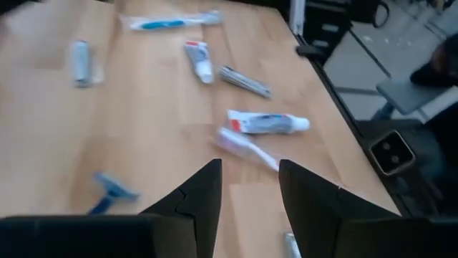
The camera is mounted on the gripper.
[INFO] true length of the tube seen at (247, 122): 4.1in.
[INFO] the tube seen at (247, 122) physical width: 0.9in.
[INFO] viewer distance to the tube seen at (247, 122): 11.0in.
